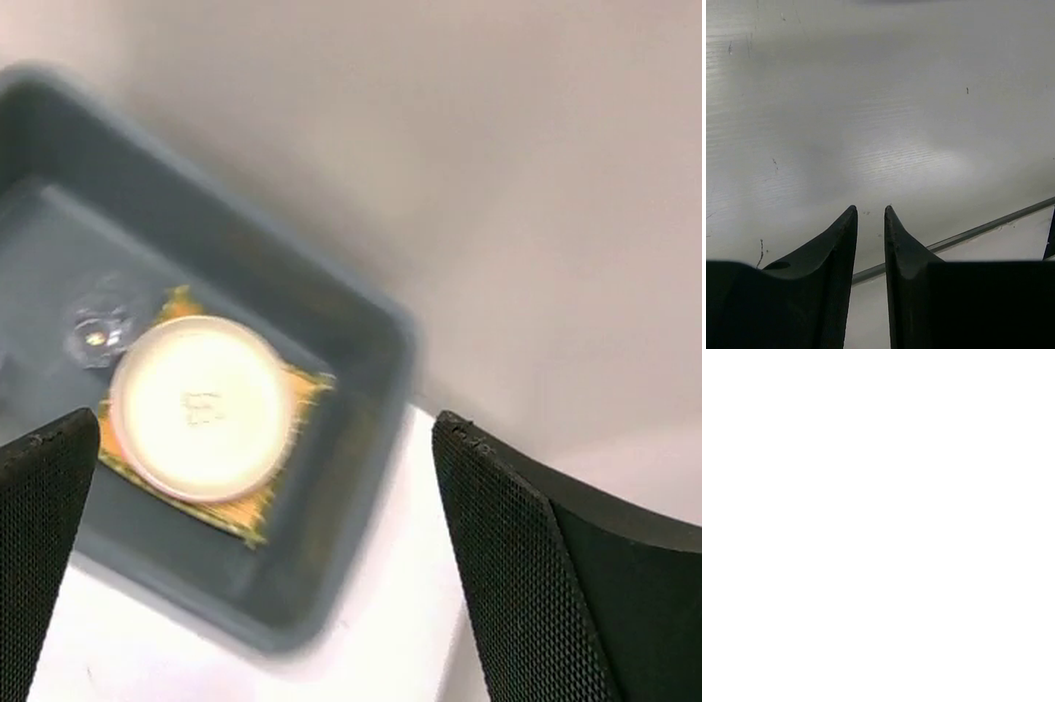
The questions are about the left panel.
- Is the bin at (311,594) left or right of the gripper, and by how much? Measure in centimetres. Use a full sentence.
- The arm's lateral step to align the jaws with the bin at (311,594) is 2.6 cm to the right.
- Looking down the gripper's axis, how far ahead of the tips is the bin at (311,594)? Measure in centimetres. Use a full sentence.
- The along-axis distance from the fingertips to the bin at (311,594) works out to 7.3 cm.
